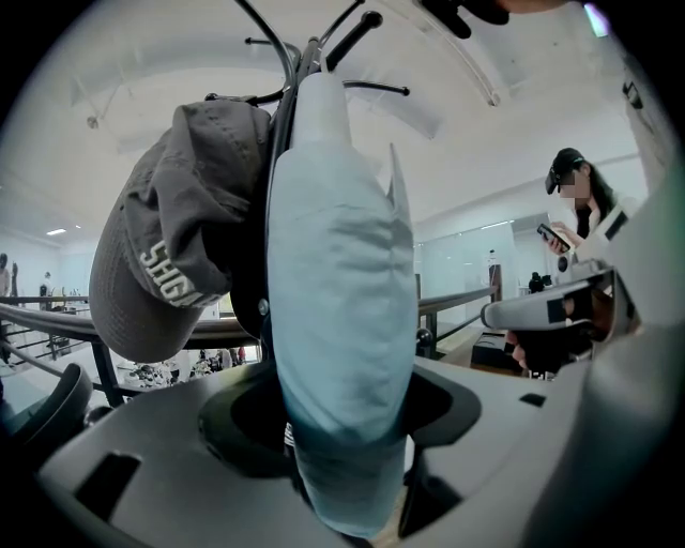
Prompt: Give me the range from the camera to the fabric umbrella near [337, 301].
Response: 2.5 inches

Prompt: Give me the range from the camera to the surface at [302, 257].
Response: 2.7 inches

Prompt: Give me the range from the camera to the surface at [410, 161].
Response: 101.4 inches

